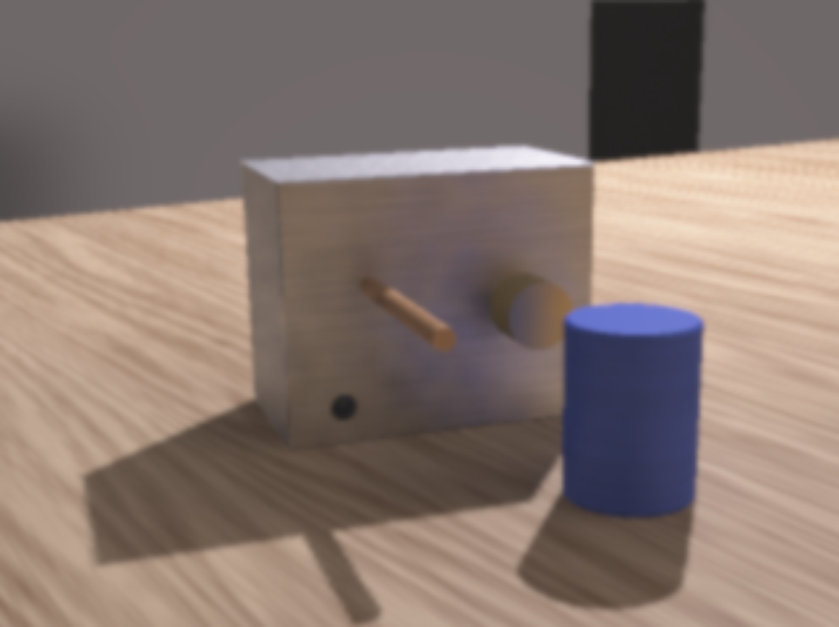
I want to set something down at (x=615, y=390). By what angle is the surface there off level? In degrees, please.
90°
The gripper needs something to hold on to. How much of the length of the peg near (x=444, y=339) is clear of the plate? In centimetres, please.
6 centimetres
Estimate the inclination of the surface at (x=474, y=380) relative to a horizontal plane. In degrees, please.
90°
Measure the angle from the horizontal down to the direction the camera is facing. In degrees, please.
13°
